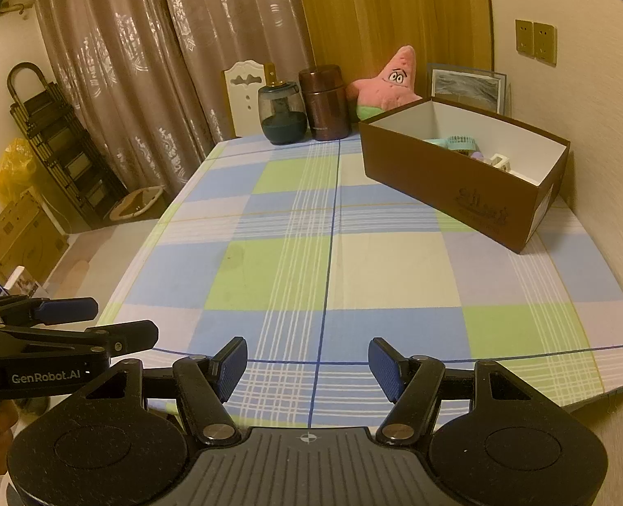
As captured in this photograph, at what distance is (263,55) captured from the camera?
4.693ft

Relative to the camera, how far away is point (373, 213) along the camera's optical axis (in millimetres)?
508

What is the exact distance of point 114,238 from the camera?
1160mm

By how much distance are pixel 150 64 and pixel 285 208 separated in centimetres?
161.9

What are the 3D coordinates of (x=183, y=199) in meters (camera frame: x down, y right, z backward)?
(-0.129, -0.299, -0.673)

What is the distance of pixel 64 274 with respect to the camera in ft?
3.560

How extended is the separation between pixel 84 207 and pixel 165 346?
6.660 feet

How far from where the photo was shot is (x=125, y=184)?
6.712ft

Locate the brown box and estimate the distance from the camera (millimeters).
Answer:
(451, 188), 432 millimeters

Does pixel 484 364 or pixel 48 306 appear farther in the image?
pixel 48 306

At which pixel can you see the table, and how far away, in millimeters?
[395, 269], 409 millimeters

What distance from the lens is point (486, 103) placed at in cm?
62.5

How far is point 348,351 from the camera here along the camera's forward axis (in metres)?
0.333

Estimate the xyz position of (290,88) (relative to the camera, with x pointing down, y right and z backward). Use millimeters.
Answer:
(-420, -52, -703)

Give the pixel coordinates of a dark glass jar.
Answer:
[282,116]

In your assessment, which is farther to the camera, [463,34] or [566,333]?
[463,34]

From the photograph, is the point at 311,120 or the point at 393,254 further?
the point at 311,120

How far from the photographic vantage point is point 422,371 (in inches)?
3.26

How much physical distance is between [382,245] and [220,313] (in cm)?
25.4

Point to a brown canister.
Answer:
(323, 104)

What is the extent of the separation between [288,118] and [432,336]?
654 mm
